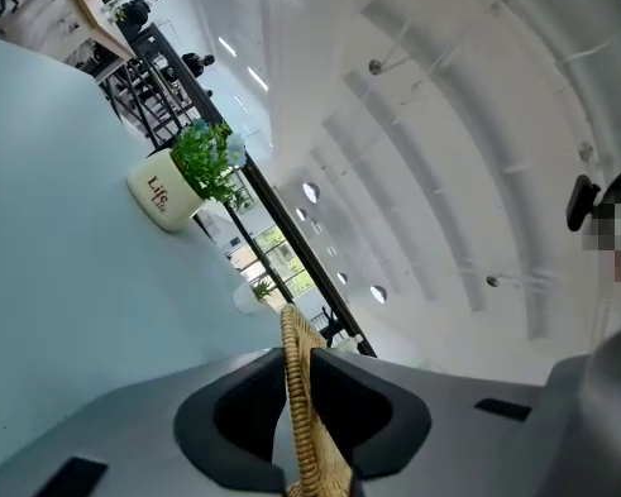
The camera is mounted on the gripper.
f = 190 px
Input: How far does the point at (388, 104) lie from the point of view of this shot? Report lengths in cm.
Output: Roughly 279.1 centimetres from the viewpoint.
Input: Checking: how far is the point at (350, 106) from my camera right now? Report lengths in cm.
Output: Around 347.4 centimetres.
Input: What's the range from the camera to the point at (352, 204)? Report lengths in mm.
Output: Maybe 5463 millimetres.
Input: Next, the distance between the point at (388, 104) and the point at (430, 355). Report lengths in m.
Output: 5.308 metres
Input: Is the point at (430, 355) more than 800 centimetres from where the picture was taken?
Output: no
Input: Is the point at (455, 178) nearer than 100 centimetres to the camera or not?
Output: no
